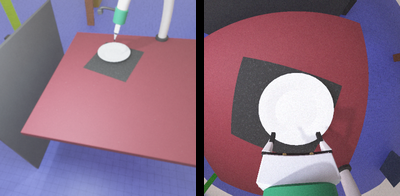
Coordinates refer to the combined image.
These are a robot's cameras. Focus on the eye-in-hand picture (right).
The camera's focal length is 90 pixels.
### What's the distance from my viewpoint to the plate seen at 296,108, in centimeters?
26.2cm

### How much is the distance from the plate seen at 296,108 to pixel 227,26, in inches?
16.5in

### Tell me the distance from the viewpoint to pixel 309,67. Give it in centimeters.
25.1cm

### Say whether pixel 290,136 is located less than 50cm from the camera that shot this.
yes

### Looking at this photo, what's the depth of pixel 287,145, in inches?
11.2in

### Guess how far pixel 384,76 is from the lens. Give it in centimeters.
102.3cm

